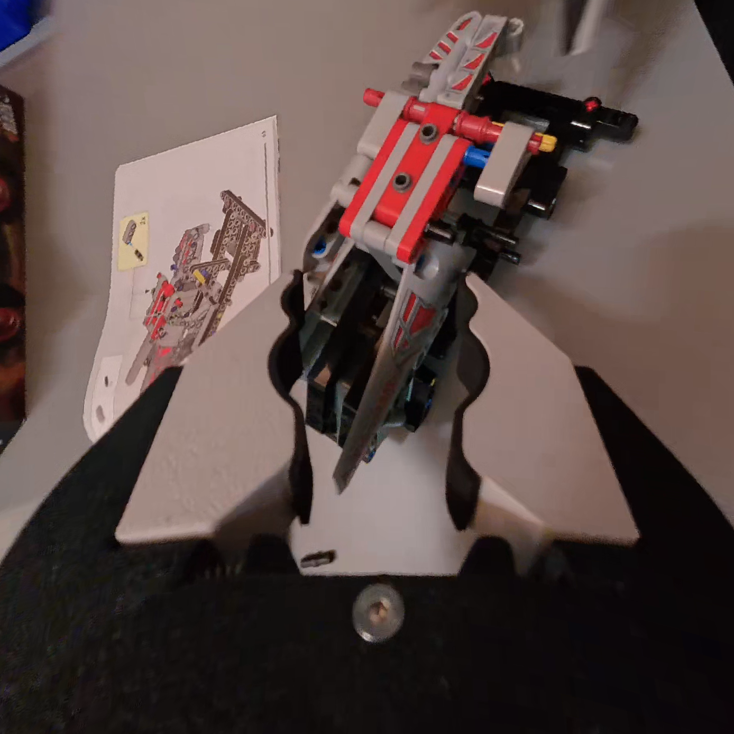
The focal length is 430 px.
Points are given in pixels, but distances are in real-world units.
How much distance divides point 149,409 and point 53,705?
1.81 inches

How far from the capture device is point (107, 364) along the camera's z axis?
26.7cm

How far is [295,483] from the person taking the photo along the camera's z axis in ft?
0.244

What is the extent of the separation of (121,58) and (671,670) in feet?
1.378

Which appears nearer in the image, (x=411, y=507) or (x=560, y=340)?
(x=560, y=340)

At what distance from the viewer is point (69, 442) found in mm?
287

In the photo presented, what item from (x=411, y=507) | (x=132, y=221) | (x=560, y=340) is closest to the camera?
(x=560, y=340)

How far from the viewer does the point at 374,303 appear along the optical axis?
5.99 inches

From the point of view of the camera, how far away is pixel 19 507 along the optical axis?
0.976 feet

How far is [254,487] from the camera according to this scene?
0.234ft

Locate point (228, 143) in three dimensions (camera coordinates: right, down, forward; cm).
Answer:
(-8.7, -14.3, 25.7)

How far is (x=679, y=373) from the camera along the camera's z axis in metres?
0.167

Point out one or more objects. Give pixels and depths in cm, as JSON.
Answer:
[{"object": "open instruction booklet", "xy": [193, 251], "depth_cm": 26.0}, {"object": "grey table", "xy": [149, 60], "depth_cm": 28.7}, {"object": "partly built lego model", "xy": [402, 185], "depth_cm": 11.6}]

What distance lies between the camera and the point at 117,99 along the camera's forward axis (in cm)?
29.6

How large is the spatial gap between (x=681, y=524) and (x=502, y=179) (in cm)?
8.8

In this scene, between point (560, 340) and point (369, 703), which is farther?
point (560, 340)

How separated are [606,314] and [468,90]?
108 millimetres

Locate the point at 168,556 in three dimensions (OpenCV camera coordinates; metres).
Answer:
(-0.027, 0.025, 0.064)
